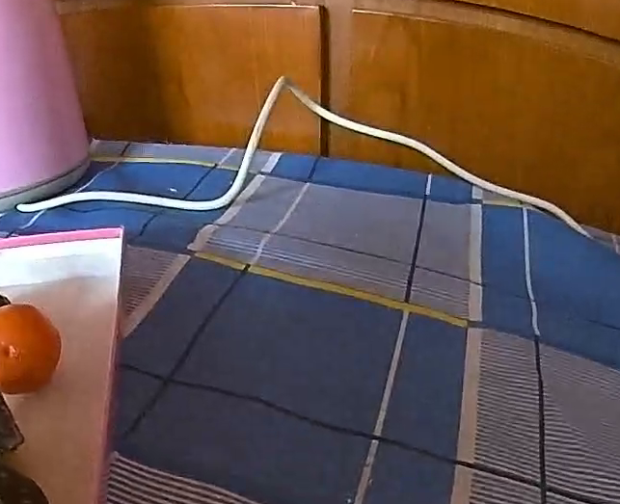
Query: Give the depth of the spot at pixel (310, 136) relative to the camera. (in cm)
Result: 55.2 centimeters.
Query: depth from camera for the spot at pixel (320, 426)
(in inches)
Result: 9.5 inches.
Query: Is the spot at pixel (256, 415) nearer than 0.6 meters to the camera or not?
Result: Yes.
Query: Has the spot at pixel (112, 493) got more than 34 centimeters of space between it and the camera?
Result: No.
